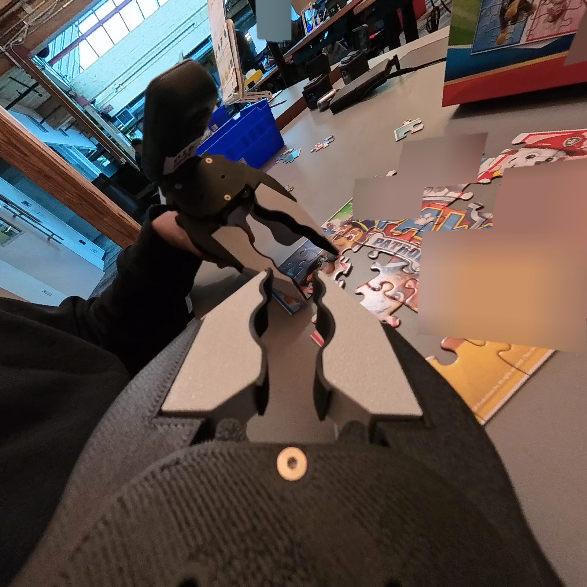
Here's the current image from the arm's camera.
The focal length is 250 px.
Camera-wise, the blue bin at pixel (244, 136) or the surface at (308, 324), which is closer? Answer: The surface at (308, 324) is closer to the camera.
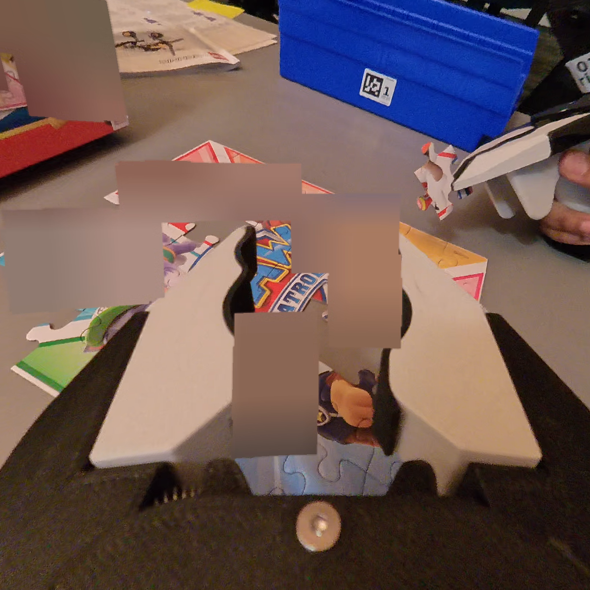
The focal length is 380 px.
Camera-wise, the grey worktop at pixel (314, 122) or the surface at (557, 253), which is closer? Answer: The surface at (557, 253) is closer to the camera.
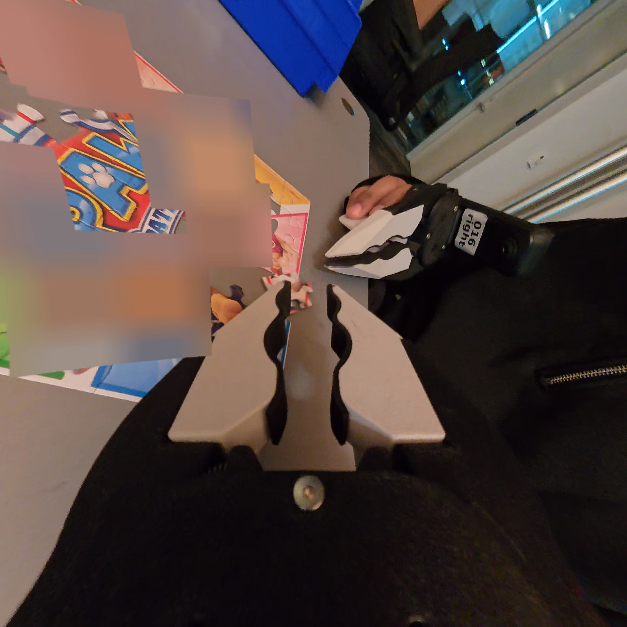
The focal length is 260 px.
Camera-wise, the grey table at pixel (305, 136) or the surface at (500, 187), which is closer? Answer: The grey table at pixel (305, 136) is closer to the camera.
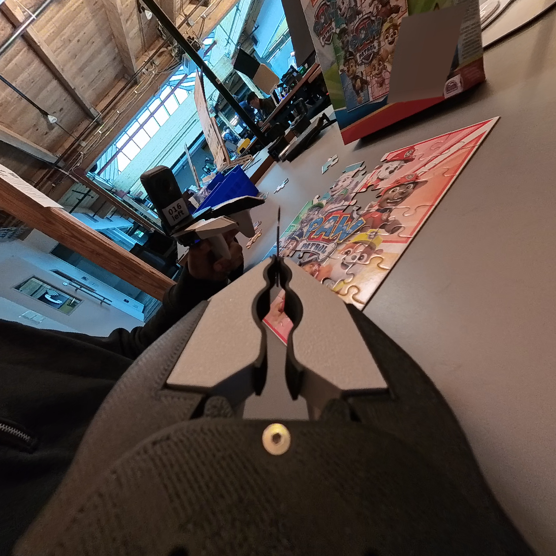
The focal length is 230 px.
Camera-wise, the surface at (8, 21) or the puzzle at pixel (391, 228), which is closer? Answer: The puzzle at pixel (391, 228) is closer to the camera.
